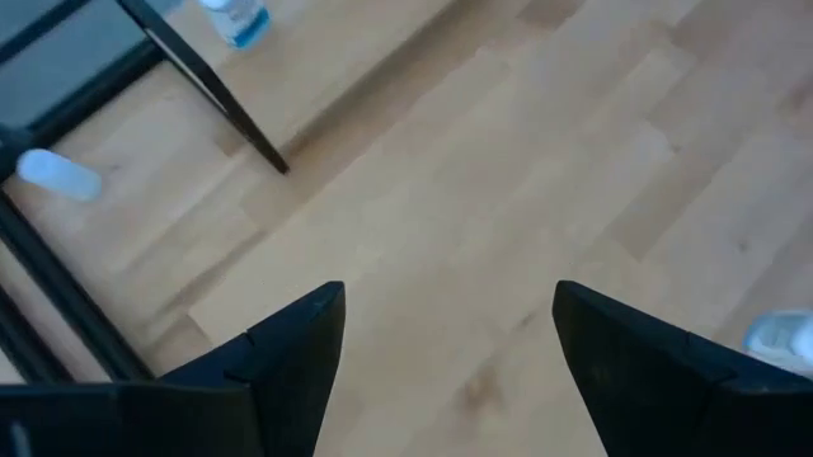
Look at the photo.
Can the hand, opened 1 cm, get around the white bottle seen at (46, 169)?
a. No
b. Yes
a.
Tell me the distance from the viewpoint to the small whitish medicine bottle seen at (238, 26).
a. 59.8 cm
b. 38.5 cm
b.
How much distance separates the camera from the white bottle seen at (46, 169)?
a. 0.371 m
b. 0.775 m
a.
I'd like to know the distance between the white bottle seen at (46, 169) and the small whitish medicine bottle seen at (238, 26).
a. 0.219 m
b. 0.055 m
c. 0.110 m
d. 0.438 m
a.
